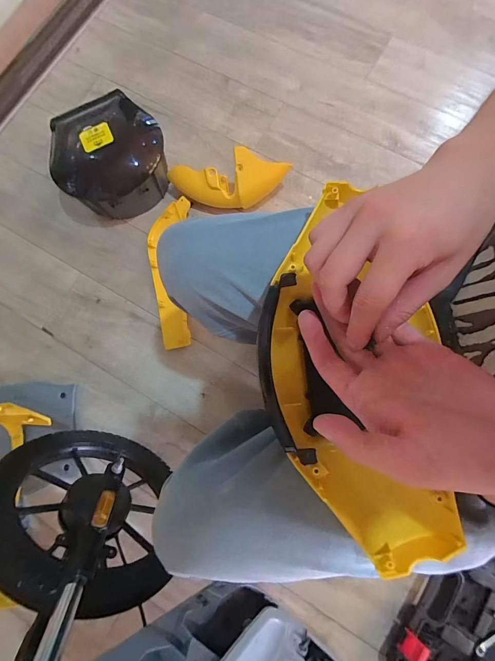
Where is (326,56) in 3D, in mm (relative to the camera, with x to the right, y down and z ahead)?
(260, -896, 1018)

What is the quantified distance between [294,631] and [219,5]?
169.0 centimetres

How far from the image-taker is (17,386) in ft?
2.728

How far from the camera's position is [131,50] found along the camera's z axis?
40.28 inches

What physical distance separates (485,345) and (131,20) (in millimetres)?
1435

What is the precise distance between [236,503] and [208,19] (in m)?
1.429

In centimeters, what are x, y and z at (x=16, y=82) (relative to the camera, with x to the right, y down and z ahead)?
(-76.0, -81.4, 102.3)

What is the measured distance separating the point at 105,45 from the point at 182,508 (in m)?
1.369

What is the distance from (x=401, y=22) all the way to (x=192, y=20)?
69.6 centimetres

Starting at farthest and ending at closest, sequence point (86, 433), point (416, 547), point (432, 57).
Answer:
1. point (432, 57)
2. point (86, 433)
3. point (416, 547)

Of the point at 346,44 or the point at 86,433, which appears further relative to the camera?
the point at 346,44

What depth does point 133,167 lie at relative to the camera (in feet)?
2.743

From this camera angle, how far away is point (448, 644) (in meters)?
0.687

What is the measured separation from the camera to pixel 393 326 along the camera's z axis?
22.4cm

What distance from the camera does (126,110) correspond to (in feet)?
2.709

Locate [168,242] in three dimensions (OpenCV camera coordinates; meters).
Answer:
(-0.100, -0.110, 0.391)

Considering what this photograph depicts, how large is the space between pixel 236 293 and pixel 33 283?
787 millimetres

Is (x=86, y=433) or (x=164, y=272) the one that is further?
(x=86, y=433)

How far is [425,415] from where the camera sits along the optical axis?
18.8 cm

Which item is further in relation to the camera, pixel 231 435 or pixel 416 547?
pixel 231 435

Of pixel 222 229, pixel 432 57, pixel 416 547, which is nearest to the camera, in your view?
pixel 416 547

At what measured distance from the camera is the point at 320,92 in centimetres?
99.4

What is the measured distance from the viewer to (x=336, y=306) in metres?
0.220
